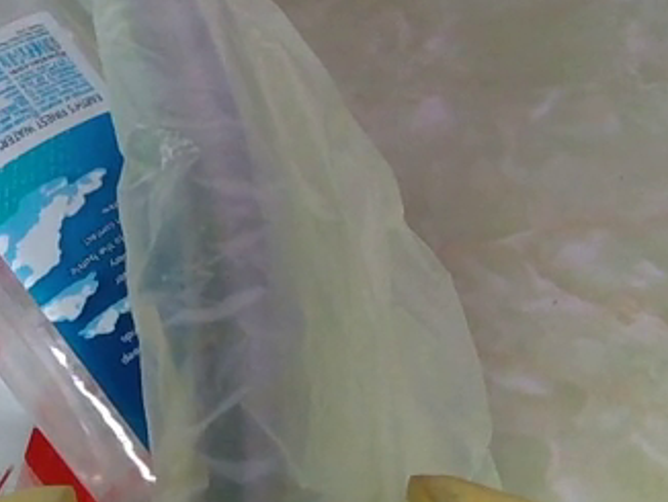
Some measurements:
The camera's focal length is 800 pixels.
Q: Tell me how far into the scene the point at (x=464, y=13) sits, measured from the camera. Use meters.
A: Approximately 0.393 meters.
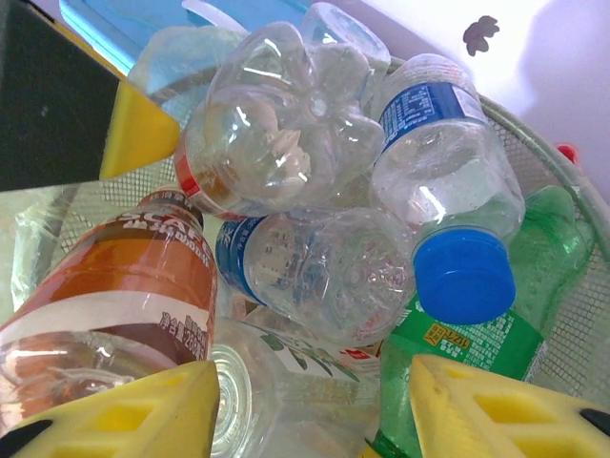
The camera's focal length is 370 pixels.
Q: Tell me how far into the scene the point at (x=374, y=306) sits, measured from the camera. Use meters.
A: Approximately 0.167 meters.
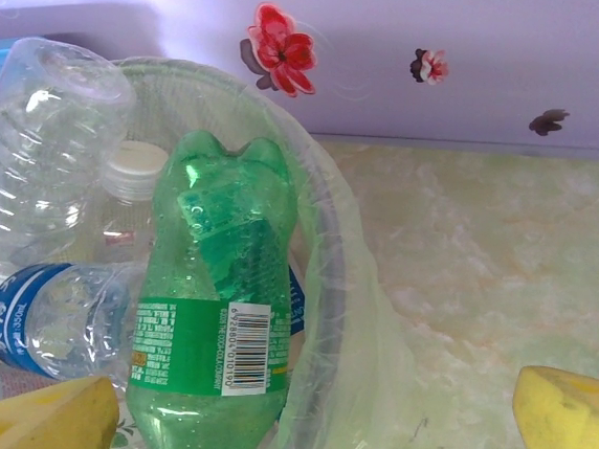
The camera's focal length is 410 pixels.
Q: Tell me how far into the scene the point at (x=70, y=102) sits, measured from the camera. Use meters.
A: Approximately 0.186 meters.
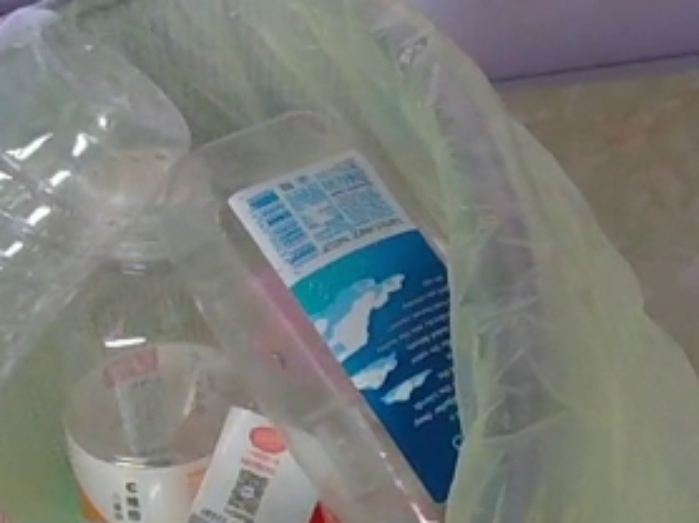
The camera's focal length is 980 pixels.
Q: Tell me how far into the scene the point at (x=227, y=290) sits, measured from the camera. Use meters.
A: Approximately 0.251 meters.
